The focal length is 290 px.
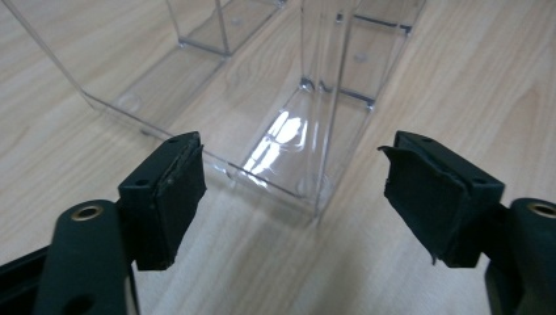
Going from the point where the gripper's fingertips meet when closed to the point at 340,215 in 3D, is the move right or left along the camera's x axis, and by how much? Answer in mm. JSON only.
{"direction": "right", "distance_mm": 24}

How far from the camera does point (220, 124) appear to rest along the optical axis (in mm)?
164

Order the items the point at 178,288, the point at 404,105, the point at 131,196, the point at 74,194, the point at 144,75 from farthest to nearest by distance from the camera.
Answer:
1. the point at 144,75
2. the point at 404,105
3. the point at 74,194
4. the point at 178,288
5. the point at 131,196

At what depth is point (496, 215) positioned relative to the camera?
0.070 metres

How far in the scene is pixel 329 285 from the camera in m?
0.114

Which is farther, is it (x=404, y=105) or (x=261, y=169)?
(x=404, y=105)

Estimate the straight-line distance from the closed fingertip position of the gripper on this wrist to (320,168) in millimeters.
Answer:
42

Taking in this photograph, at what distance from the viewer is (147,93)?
0.181m

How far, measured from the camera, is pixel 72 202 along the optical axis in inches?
5.49

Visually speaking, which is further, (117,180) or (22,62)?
(22,62)

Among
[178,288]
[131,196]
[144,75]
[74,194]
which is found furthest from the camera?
[144,75]

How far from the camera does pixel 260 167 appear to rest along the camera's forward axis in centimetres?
14.6

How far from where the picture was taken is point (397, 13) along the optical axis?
21.8 centimetres

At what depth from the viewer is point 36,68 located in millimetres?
200

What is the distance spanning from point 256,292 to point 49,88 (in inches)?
7.48

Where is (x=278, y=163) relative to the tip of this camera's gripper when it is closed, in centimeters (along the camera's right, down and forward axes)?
(-0.4, 0.8, 3.9)

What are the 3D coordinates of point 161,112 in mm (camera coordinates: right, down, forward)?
(-70, -27, 171)

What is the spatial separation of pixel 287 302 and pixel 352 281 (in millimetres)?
27

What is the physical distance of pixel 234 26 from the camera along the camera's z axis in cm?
21.8

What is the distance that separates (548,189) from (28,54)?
0.336m

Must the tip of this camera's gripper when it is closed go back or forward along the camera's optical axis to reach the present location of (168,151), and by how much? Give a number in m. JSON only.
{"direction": "back", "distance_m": 0.020}

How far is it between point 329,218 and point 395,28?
6.23 inches

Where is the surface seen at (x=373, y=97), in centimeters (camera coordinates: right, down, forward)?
(5.7, -3.6, 17.0)

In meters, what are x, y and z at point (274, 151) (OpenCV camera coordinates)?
(-0.002, -0.003, 0.151)

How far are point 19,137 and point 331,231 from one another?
185 mm

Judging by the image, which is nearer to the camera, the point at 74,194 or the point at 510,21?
the point at 74,194

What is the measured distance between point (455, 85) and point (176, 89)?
174mm
